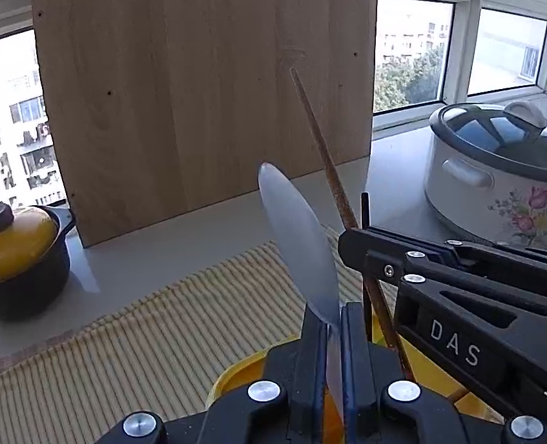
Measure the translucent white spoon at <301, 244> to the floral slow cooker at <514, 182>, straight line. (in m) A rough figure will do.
0.40

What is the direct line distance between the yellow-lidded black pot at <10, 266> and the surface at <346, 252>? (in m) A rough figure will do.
0.40

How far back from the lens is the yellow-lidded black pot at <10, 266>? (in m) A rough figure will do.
0.38

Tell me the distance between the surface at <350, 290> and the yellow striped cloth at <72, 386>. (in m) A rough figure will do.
0.33

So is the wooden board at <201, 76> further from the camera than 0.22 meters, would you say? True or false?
True.

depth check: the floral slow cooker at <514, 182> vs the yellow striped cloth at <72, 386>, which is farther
floral slow cooker

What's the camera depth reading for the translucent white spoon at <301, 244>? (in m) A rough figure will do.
0.13

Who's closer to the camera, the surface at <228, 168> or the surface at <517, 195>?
surface at <517, 195>

